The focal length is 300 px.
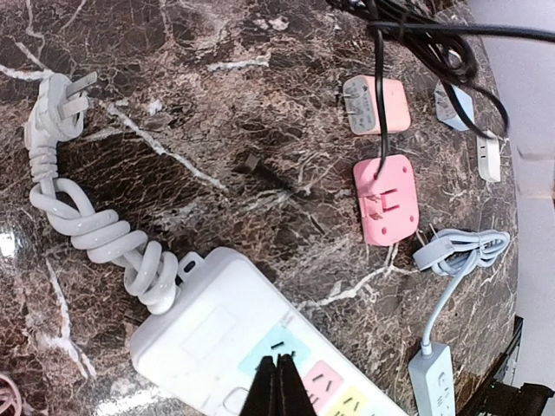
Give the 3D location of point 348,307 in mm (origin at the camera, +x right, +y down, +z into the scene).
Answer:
(59, 74, 210)

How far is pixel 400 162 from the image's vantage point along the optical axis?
21.3 centimetres

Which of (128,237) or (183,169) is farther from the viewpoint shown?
(183,169)

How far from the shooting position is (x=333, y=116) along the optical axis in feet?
0.668

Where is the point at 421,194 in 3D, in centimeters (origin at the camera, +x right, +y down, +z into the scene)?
(14.2, -1.3, 25.3)

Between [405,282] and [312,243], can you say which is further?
[405,282]

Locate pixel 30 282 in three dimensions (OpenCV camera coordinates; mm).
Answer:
(-124, 38, 116)

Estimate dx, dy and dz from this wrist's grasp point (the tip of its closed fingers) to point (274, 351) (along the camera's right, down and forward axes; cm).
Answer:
(0.0, 2.2, 5.4)

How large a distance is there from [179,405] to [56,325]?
3.44 inches

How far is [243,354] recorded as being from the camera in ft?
0.453

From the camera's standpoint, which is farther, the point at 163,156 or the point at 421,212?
the point at 421,212

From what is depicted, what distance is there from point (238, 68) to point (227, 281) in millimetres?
125

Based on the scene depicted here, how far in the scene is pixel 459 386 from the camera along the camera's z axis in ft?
1.056

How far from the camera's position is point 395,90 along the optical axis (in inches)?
7.81

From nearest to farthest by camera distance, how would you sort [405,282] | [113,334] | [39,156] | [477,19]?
[39,156] < [113,334] < [405,282] < [477,19]

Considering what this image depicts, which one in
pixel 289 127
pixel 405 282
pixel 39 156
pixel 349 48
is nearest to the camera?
pixel 39 156

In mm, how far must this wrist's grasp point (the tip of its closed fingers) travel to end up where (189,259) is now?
79

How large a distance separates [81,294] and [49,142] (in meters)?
0.078

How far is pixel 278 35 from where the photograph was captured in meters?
0.183

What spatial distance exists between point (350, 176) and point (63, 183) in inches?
7.18

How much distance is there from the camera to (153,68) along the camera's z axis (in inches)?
5.76

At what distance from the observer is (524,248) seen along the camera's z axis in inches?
16.70

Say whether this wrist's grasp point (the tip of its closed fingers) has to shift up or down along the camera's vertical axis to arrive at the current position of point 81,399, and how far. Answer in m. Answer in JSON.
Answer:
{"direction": "down", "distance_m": 0.056}

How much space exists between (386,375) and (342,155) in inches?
8.11

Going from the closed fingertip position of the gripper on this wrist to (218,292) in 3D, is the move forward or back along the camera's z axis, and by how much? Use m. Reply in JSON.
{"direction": "forward", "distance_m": 0.041}

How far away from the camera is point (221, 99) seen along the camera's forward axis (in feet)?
0.543

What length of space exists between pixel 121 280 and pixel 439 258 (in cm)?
22.7
